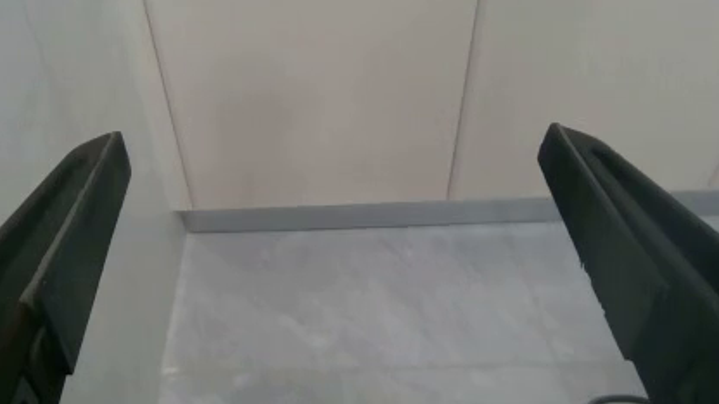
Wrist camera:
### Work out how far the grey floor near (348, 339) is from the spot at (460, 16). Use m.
~0.493 metres.

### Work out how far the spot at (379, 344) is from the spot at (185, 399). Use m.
~0.295 metres.

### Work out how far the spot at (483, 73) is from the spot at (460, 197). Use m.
~0.230 metres.

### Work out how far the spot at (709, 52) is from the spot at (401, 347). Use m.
~0.592 metres.

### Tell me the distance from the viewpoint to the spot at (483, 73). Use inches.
~30.1 inches.

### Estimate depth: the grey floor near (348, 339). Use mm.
~865 millimetres.

